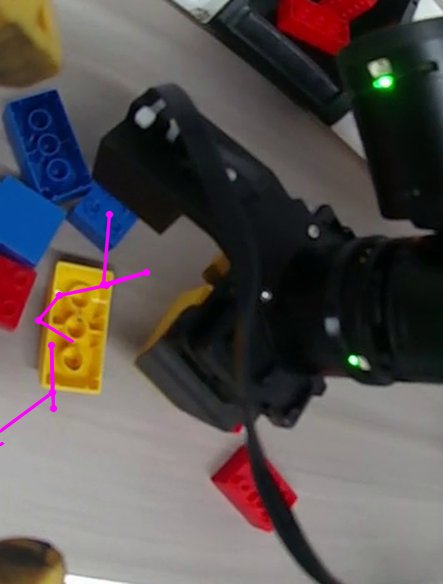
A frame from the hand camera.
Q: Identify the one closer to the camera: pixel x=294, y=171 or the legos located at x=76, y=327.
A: legos located at x=76, y=327
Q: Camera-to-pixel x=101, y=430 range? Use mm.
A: 276
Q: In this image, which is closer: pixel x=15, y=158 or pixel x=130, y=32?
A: pixel x=15, y=158
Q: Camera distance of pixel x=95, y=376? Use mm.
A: 261
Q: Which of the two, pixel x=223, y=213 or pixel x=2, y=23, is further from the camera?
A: pixel x=223, y=213
